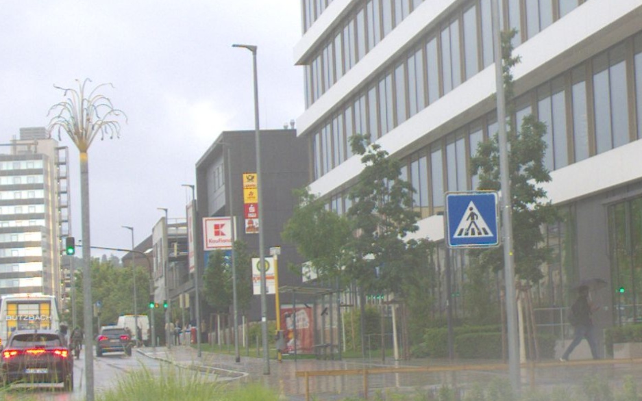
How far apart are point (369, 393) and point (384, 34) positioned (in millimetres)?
5268

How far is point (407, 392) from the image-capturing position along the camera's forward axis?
114 ft

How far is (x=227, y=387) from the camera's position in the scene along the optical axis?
19.6 metres

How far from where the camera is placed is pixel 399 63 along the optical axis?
3436 centimetres

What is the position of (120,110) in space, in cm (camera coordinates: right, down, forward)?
(-153, -68, 1788)

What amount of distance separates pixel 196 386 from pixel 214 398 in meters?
0.22

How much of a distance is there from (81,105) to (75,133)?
24cm

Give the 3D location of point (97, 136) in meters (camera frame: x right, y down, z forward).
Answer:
(-1.69, -0.48, 17.77)

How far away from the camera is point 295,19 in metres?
34.3

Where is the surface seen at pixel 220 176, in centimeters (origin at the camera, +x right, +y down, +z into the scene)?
(-147, -34, 3430)

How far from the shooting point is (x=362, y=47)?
34.4 metres

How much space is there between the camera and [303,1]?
112 feet

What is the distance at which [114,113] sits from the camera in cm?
1792

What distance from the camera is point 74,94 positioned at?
1773 cm

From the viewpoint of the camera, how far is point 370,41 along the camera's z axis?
34207 mm
